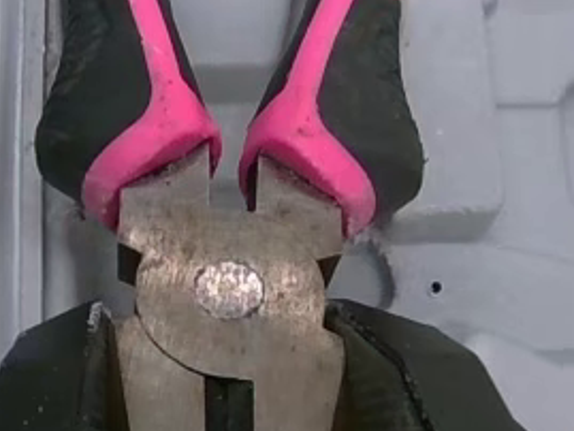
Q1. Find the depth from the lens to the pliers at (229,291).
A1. 9 cm

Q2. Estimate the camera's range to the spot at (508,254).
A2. 14 cm

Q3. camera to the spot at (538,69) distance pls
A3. 15 cm

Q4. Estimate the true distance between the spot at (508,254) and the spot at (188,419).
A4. 8 cm

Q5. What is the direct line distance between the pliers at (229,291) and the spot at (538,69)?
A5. 9 cm

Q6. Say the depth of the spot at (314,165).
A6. 10 cm

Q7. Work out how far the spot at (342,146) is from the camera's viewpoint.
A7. 10 cm

